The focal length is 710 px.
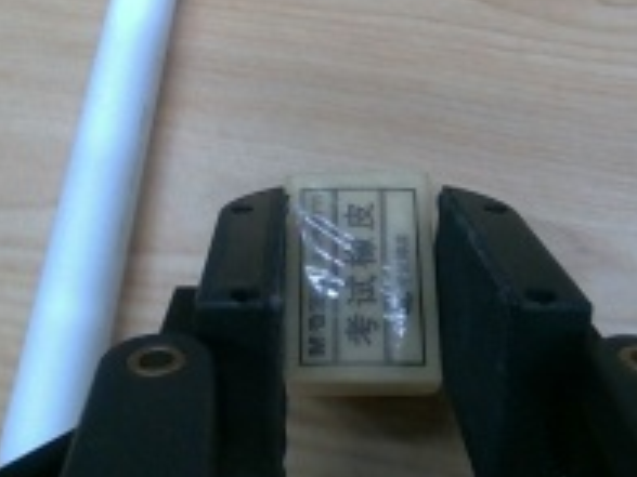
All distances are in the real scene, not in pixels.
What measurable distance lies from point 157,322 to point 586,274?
7.0cm

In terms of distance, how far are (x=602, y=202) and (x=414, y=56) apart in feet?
0.14

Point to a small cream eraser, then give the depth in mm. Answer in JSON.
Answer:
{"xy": [359, 287], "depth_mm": 93}

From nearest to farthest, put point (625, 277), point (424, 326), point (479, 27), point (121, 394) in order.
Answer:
1. point (121, 394)
2. point (424, 326)
3. point (625, 277)
4. point (479, 27)

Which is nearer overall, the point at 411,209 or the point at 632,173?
the point at 411,209

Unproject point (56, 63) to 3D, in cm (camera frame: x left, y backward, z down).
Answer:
(5.2, -13.8, -3.5)

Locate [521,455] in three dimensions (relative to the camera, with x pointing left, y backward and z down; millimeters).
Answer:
(-22, -77, 23)

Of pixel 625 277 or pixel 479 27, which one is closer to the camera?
pixel 625 277

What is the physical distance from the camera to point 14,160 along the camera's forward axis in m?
0.13

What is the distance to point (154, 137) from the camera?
0.13 m

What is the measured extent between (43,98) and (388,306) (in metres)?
0.08

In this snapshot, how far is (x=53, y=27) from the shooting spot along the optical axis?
0.14m

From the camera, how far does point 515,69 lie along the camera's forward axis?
5.19 inches

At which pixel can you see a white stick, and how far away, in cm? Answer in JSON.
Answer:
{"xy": [99, 141], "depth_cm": 11.8}

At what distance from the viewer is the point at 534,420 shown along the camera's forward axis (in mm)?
76

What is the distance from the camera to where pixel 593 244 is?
11.8 centimetres

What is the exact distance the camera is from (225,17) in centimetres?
14.0

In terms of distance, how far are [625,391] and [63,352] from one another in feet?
0.25

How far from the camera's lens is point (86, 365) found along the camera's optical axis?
4.14 inches
